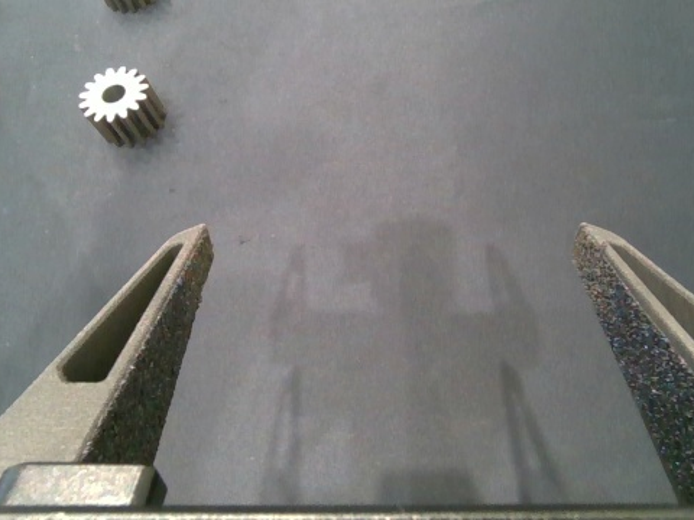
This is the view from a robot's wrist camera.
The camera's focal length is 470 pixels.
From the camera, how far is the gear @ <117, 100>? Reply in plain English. Around 28.7 centimeters.
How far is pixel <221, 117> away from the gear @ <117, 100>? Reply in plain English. Best guess: 6.3 centimeters.
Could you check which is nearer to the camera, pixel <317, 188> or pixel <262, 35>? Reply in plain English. Going with pixel <317, 188>.
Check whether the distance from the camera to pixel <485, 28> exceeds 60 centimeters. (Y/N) N.
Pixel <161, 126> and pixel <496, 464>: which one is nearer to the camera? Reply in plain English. That's pixel <496, 464>.
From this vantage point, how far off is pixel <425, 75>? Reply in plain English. That's 29.8 centimeters.
